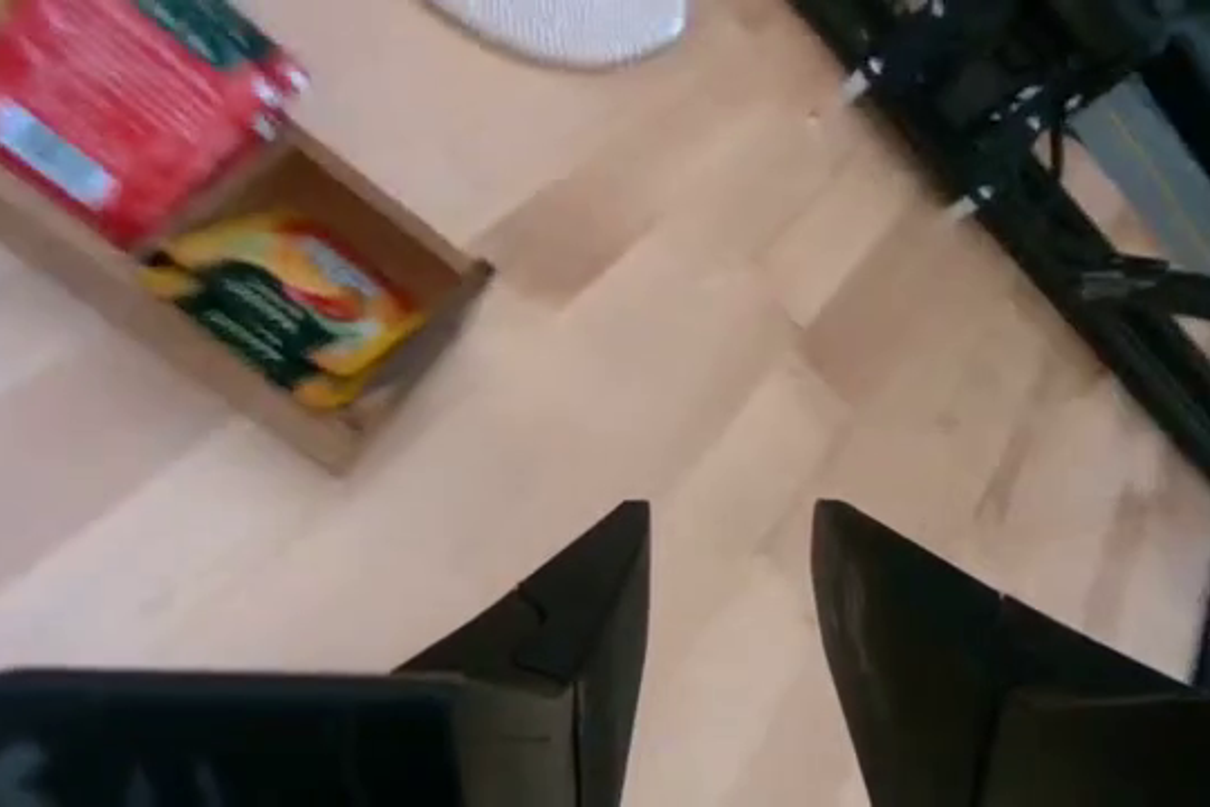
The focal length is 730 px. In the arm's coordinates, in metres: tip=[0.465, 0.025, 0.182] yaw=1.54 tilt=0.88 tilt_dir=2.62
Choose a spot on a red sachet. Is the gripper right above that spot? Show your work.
Red sachet: pixel (117, 101)
Where the gripper would land: (422, 638)
Error right in the image ~ -0.120 m
Error up in the image ~ 0.142 m
Image right, in the arm's axes = (cos(yaw), sin(yaw)) = (cos(1.54), sin(1.54)) = (0.031, 1.000)
Image up, in the arm's axes = (-sin(yaw), cos(yaw)) = (-1.000, 0.031)
Move = error right * image right + error up * image up = -0.120 * (0.031, 1.000) + 0.142 * (-1.000, 0.031) = (-0.146, -0.116) m
Target = tip + move = (0.465, 0.025) + (-0.146, -0.116) = (0.319, -0.091) m
Distance to move = sqrt((-0.146)**2 + (-0.116)**2) = 0.186 m
Lined up (within 0.02 m)? 0.186 >= 0.02, so no
